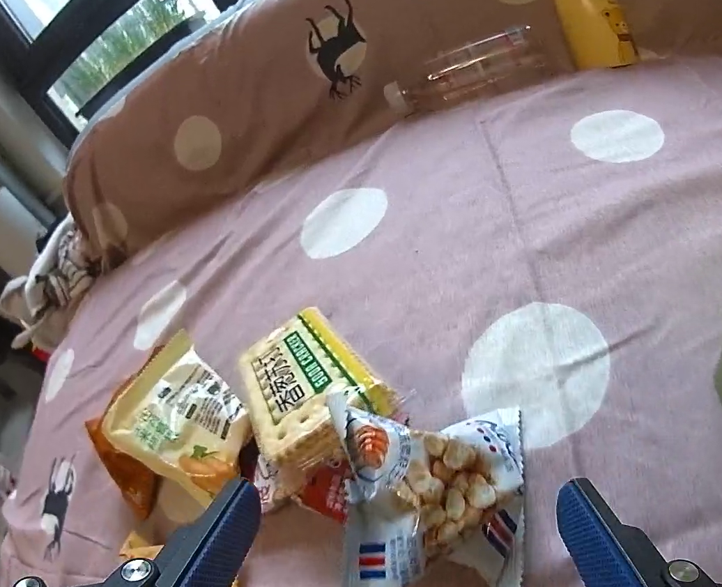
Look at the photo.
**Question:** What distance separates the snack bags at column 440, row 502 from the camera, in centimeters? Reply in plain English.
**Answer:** The snack bags at column 440, row 502 lies at roughly 11.2 cm from the camera.

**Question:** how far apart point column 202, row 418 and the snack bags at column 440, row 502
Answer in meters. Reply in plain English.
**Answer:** The actual distance between point column 202, row 418 and the snack bags at column 440, row 502 is close to 0.141 m.

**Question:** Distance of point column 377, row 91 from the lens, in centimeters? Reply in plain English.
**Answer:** Looking through the camera, point column 377, row 91 is about 42.5 cm away.

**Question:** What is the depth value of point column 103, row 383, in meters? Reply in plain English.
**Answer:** The camera is separated from point column 103, row 383 by 0.350 m.

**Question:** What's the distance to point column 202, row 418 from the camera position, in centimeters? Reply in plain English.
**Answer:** From the lens, point column 202, row 418 is about 20.6 cm away.

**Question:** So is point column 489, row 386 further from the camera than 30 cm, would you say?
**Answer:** No.

